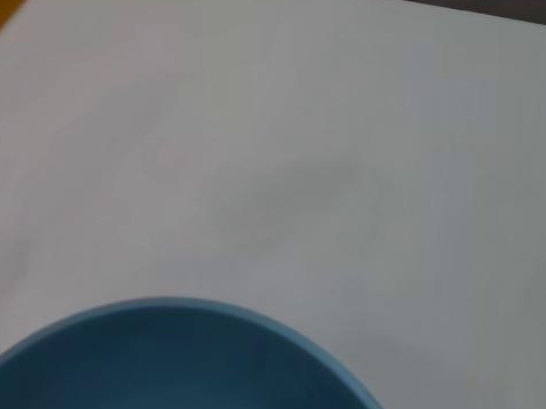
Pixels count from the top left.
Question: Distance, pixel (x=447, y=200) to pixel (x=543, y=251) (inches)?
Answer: 2.0

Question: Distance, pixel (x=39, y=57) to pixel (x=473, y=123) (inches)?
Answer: 11.5

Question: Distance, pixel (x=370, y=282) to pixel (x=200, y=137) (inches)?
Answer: 5.6

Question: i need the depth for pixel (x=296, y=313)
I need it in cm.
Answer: 31.5

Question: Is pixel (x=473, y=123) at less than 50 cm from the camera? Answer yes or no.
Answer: Yes

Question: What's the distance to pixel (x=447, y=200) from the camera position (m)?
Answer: 0.350

